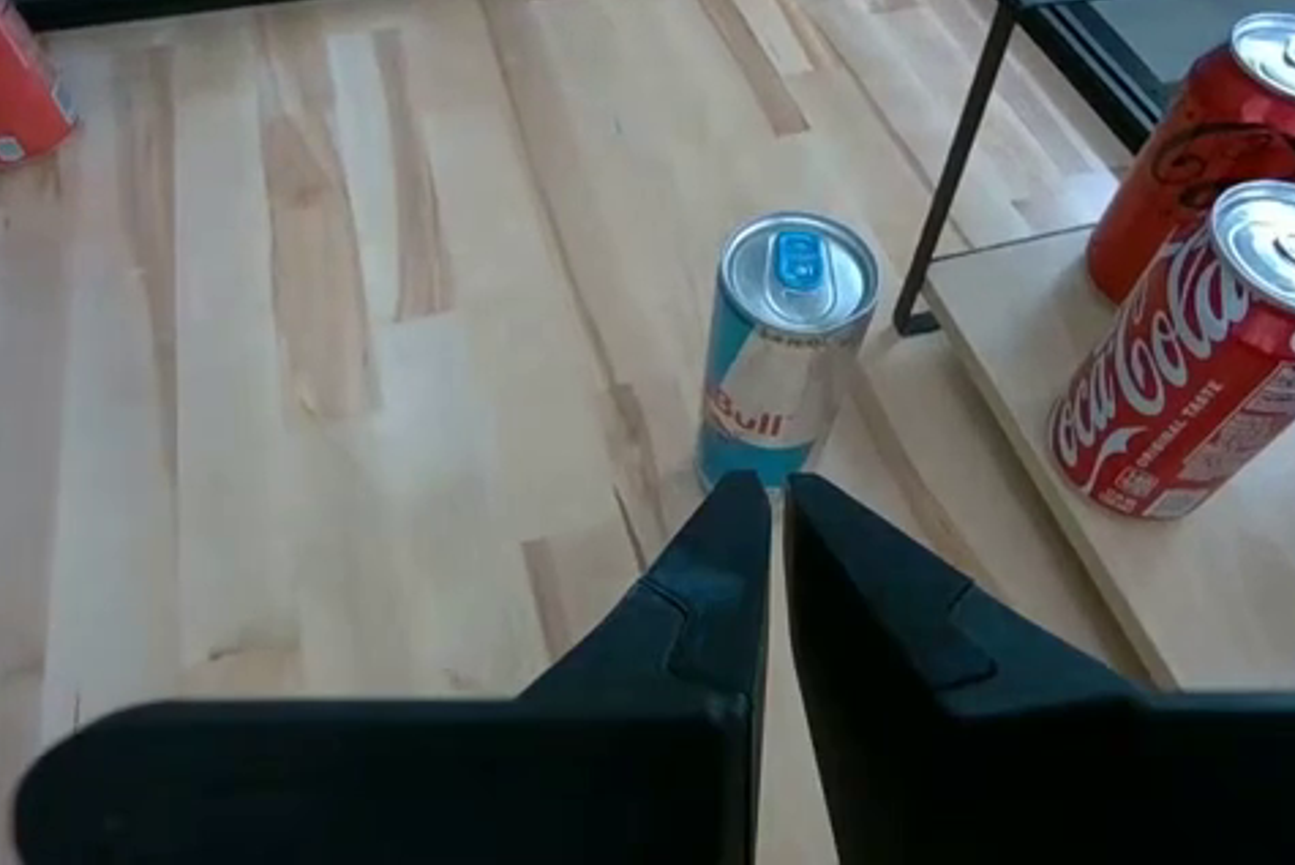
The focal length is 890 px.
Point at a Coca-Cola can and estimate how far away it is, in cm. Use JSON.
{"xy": [1250, 320], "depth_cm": 25.1}
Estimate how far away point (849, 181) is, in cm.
50.6
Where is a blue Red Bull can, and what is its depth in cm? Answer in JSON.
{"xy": [797, 290], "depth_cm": 28.2}
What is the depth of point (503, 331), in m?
0.43
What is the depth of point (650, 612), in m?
0.07
